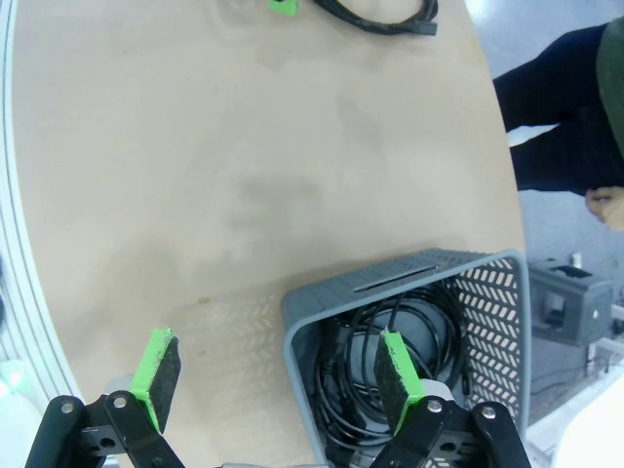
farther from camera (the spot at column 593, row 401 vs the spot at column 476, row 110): the spot at column 593, row 401
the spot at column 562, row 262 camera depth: 140 centimeters
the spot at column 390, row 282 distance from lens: 30 centimeters
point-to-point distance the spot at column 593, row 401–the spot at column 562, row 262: 111 centimeters
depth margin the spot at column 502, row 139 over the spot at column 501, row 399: 6 centimeters
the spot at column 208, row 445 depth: 37 centimeters
